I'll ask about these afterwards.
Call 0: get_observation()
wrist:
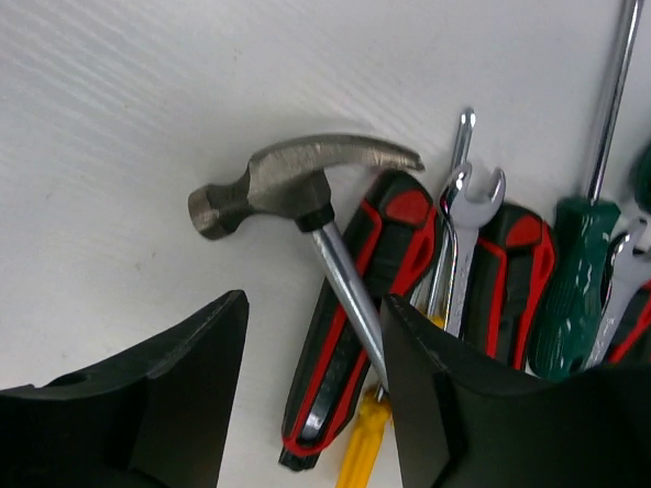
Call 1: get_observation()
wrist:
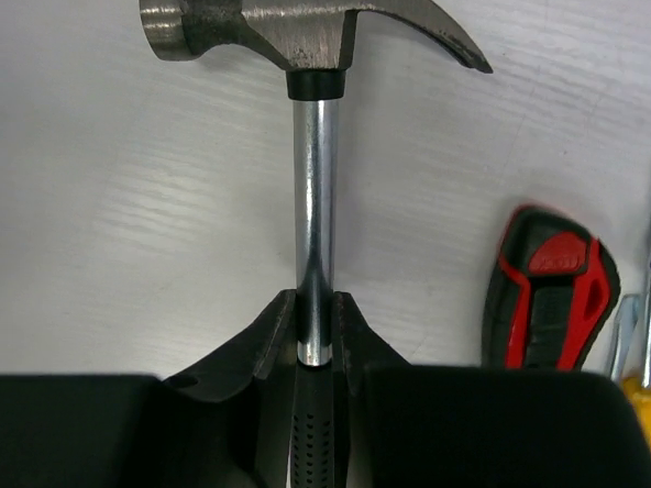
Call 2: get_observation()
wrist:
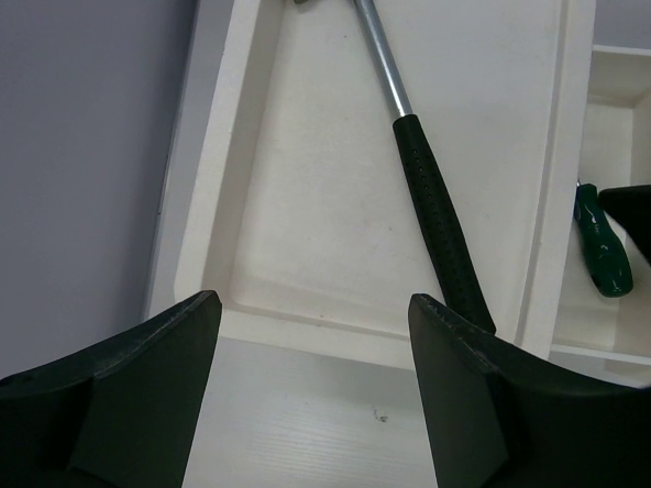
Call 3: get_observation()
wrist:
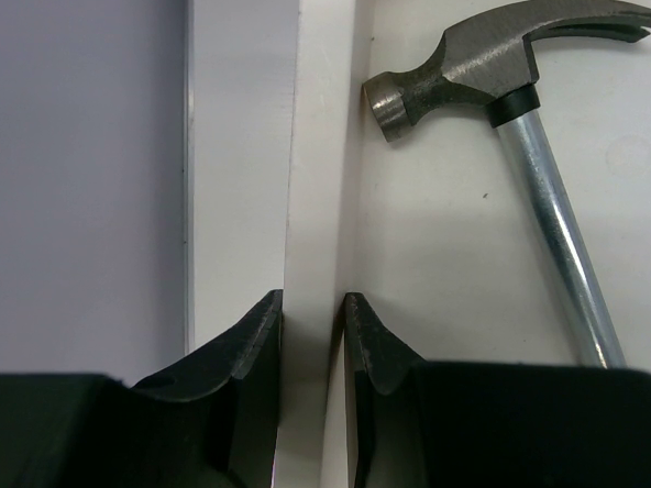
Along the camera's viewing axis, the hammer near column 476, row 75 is 118 millimeters out.
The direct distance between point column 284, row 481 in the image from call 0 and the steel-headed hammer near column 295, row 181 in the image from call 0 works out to 179 millimeters.
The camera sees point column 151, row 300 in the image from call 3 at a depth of 424 millimeters.
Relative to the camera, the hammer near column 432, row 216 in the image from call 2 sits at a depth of 229 millimeters.
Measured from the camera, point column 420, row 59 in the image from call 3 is 130 millimeters away.
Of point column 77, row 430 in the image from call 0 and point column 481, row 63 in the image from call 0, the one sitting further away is point column 481, row 63 in the image from call 0.
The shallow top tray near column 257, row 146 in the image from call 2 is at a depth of 256 millimeters.
